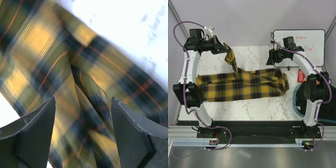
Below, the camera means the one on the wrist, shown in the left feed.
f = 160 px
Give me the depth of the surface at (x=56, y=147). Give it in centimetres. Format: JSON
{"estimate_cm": 31.4}

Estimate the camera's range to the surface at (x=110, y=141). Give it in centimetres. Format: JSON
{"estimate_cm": 28.1}

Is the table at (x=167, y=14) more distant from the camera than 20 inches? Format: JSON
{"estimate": false}

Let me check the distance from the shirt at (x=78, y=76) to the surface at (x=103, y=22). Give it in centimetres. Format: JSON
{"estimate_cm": 11.4}

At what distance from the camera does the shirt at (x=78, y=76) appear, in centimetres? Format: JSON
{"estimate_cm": 30.8}

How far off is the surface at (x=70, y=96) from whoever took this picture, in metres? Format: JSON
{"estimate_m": 0.276}

